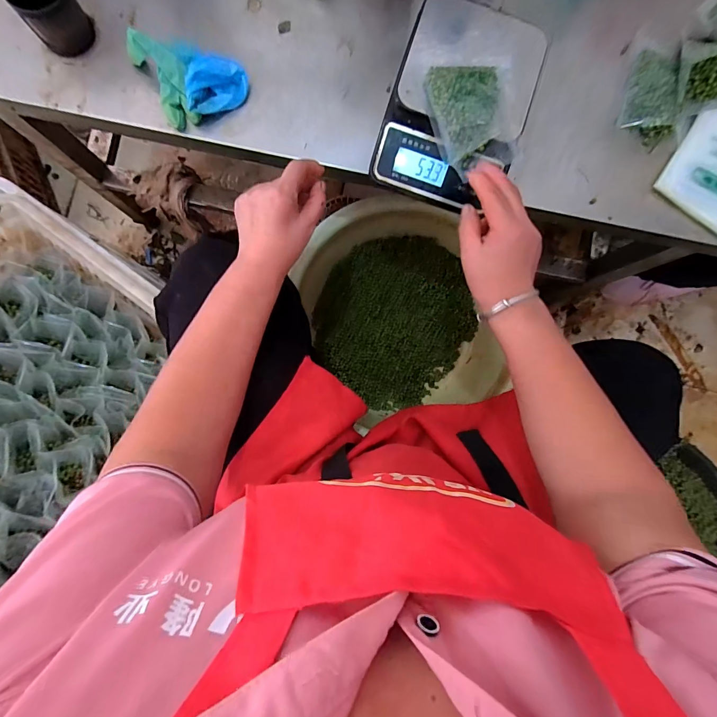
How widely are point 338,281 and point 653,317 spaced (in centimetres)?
82.5

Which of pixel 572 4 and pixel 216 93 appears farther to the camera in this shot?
pixel 572 4

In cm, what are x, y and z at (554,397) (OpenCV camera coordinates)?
(17.8, 3.6, 34.0)

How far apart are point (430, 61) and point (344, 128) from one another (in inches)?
4.50

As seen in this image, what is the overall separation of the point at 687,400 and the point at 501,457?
2.699 feet

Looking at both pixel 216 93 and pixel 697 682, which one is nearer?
pixel 697 682

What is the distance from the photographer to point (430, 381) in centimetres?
68.2

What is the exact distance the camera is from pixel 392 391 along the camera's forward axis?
2.193ft

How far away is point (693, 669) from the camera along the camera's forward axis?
0.17m

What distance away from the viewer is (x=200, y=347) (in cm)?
32.9

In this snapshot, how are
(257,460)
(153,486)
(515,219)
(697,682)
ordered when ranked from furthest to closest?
1. (257,460)
2. (515,219)
3. (153,486)
4. (697,682)

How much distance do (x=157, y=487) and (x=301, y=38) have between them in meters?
0.53

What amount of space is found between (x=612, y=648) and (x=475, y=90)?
18.07 inches

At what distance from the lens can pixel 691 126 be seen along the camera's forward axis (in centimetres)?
47.0

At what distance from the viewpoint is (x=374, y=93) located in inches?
17.69

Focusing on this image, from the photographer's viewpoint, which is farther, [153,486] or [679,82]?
[679,82]

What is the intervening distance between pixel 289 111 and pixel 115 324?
14.80 inches

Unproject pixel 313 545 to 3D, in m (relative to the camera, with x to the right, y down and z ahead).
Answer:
(-0.027, 0.111, 0.223)

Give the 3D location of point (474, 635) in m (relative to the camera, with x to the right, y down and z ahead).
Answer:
(0.055, 0.131, 0.177)

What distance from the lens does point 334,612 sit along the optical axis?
0.602 ft

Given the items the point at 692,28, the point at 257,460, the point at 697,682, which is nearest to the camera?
the point at 697,682

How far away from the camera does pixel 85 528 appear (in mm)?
222

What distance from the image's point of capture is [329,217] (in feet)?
1.82
